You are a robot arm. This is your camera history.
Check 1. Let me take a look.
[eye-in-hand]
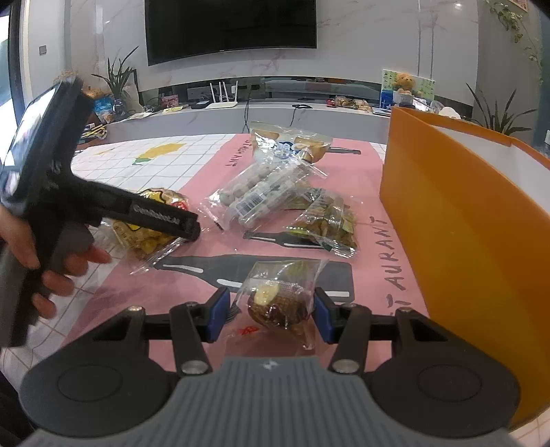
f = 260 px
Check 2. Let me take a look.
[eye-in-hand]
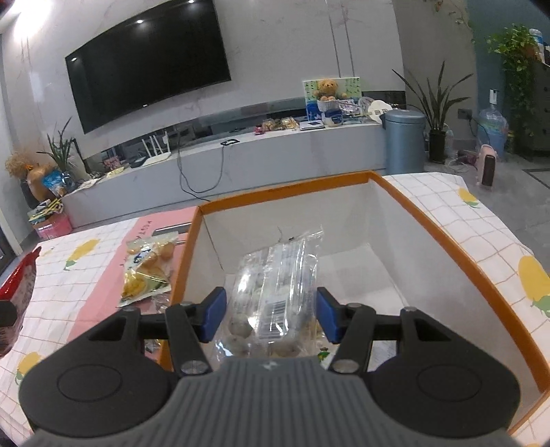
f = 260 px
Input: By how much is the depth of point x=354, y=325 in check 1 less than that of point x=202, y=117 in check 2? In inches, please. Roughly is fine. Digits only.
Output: 58
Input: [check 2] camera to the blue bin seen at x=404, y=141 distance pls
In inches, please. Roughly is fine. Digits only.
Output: 46
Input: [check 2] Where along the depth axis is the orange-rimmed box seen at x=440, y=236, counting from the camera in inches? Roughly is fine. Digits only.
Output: 7
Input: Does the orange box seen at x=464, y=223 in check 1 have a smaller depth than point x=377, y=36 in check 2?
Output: Yes
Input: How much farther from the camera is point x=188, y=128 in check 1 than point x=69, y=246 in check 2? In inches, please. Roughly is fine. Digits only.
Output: 38
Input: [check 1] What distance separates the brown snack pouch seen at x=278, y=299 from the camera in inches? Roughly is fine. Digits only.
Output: 5
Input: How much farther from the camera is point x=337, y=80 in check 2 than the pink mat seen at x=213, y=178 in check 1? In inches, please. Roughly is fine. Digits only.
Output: 41
